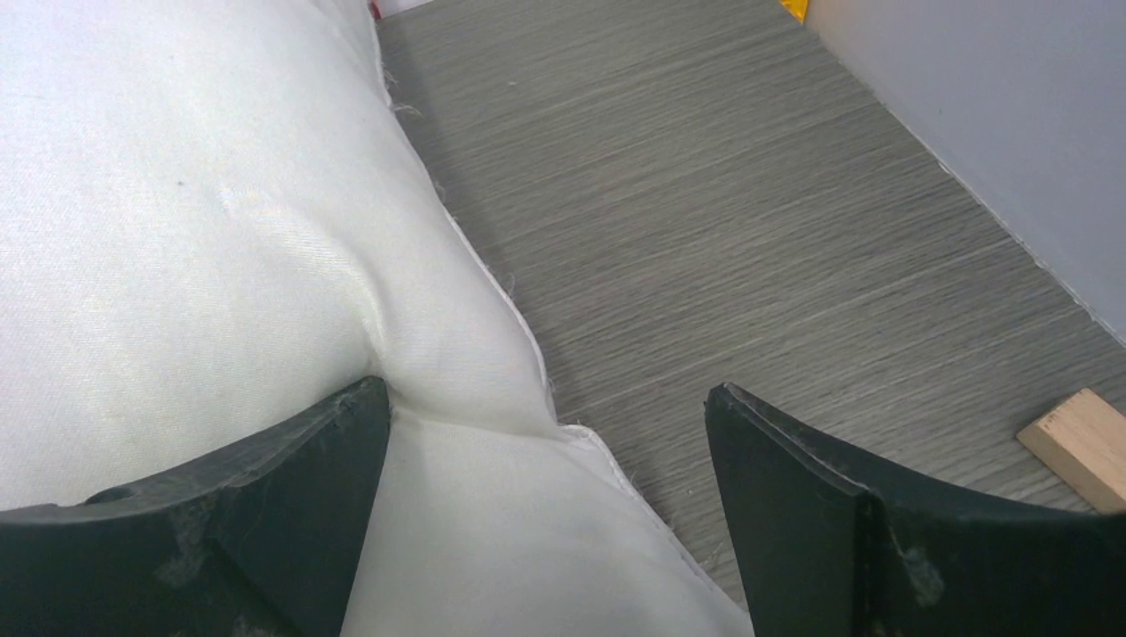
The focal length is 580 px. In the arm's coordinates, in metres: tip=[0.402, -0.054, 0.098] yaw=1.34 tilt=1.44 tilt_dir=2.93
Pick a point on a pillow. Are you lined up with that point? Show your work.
Pillow: pixel (244, 268)
Where the gripper would land if lowered vertically: (581, 492)
Offset right in the picture ≈ -0.069 m
Offset up in the picture ≈ 0.023 m
Picture right, in the arm's axes = (cos(yaw), sin(yaw)) = (cos(1.34), sin(1.34)) = (0.229, 0.973)
Picture up, in the arm's axes = (-sin(yaw), cos(yaw)) = (-0.973, 0.229)
Move = offset right × picture right + offset up × picture up = -0.069 × (0.229, 0.973) + 0.023 × (-0.973, 0.229) = (-0.038, -0.062) m
Target = tip + move = (0.402, -0.054) + (-0.038, -0.062) = (0.364, -0.116) m
Distance to move = √((-0.038)² + (-0.062)²) = 0.073 m
Lined up (within 0.02 m)? 0.073 ≥ 0.02, so no
